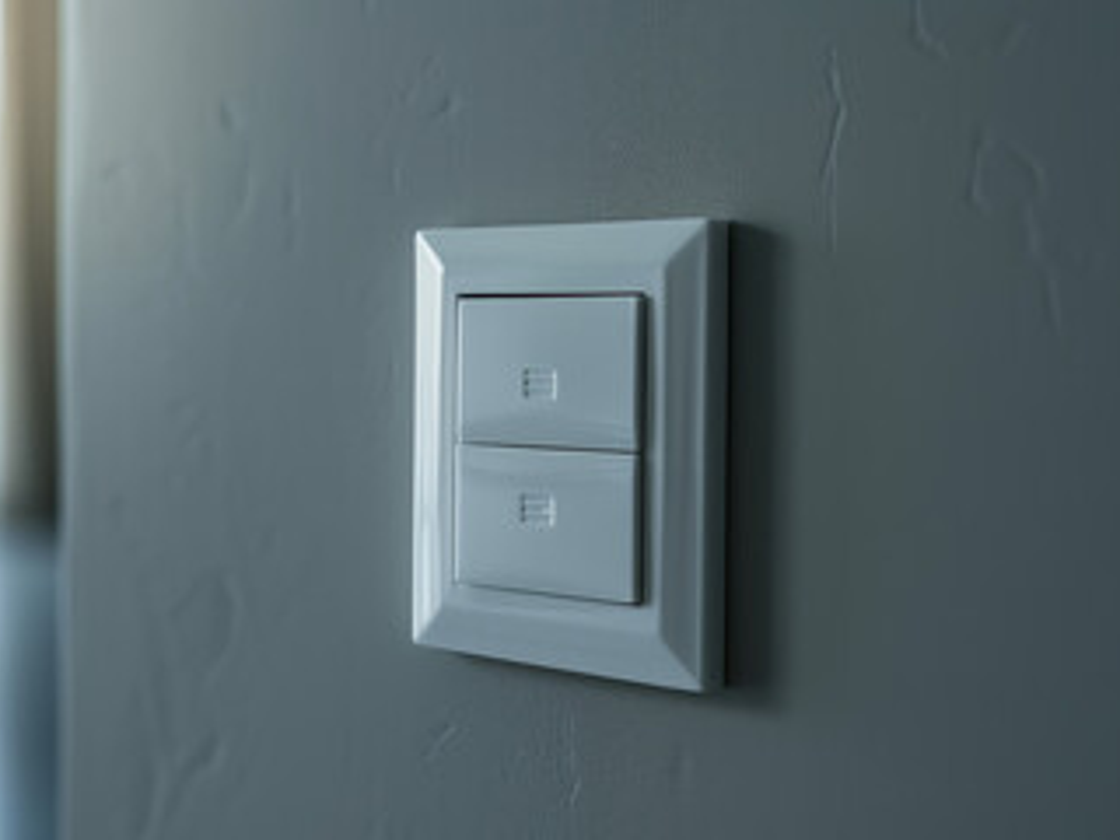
> Would you mind estimating how wide the switch face plate @ x=516, y=428 is? No need to be exact.
About 8 cm
> What's your best estimate of how long the switch face plate @ x=516, y=428 is? No need to be exact.
About 11 cm
> what is distance of the switch face plate @ x=516, y=428 to the camera
No need to be exact.
About 67 cm
